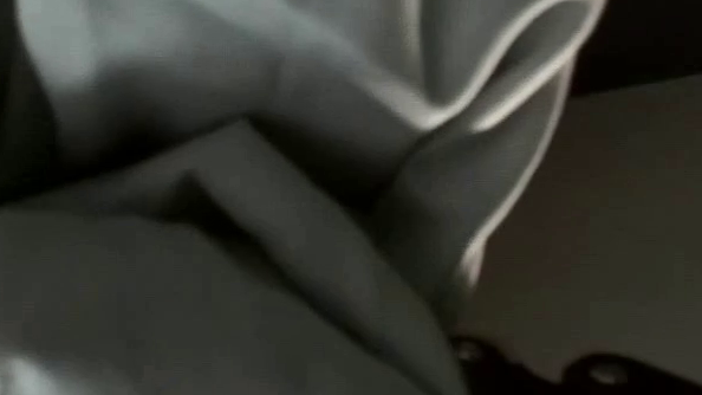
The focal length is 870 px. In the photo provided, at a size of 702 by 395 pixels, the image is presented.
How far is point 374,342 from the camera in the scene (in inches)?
4.37

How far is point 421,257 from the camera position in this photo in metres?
0.13

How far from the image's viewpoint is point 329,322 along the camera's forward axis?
0.364 feet

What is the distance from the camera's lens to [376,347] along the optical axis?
111 mm

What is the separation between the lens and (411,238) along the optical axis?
0.13 metres

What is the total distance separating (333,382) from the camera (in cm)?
10.5
